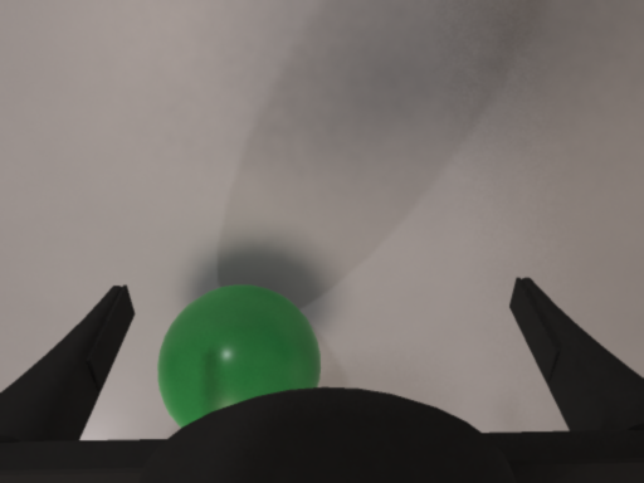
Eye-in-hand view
Tell me how far into the scene the surface at (157,267) sits, measured from the camera.
A) 40.6cm
B) 21.8cm
B)
Which one is deeper in the image, the surface at (567,191) or the surface at (205,18)?
A) the surface at (567,191)
B) the surface at (205,18)
A)
What is the distance between the surface at (528,274) and the ball at (234,351), measured point to point?
A) 8.1cm
B) 22.6cm
C) 13.5cm
C)
Determine whether the ball at (234,351) is located at a distance greater than 8cm from the camera.
A) Yes
B) No
A)
What's the spatial distance between the surface at (284,195) and the surface at (0,126)?
A) 10.5cm
B) 22.8cm
A)
Could you estimate how far the surface at (464,179) is from the camera?
A) 20.0cm
B) 11.3cm
C) 3.7cm
D) 6.4cm
A)
